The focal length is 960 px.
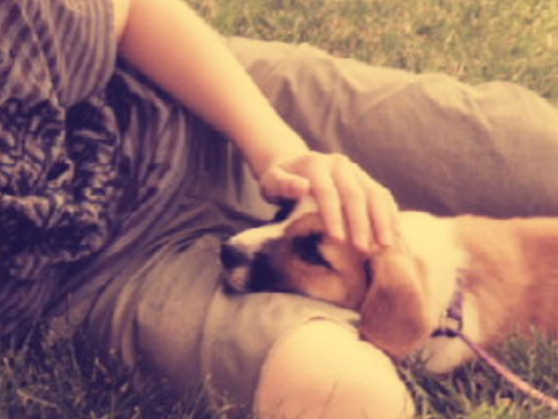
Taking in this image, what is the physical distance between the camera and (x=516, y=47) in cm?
307

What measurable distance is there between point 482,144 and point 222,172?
637mm

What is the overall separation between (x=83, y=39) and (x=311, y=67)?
642 millimetres

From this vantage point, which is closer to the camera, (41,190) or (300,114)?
(41,190)

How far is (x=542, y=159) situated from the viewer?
2351 millimetres

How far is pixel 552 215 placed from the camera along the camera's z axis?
2.45 meters

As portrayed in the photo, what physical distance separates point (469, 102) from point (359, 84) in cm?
27

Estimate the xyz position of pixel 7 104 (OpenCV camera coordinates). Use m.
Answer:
(-0.55, -0.21, 1.91)

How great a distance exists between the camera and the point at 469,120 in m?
2.34

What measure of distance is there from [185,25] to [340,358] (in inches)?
35.2

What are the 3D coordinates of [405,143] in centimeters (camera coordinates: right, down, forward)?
(30, -16, 233)

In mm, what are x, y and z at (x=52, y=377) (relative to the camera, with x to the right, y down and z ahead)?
(-482, 358, 2036)

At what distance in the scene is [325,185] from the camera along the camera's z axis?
81.8 inches

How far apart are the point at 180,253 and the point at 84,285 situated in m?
0.23

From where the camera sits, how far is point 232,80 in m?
2.27

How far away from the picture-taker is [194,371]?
1.92m

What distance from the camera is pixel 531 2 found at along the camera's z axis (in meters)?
3.31

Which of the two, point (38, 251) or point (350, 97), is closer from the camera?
point (38, 251)

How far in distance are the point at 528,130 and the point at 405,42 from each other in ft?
2.71

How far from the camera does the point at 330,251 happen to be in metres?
2.14
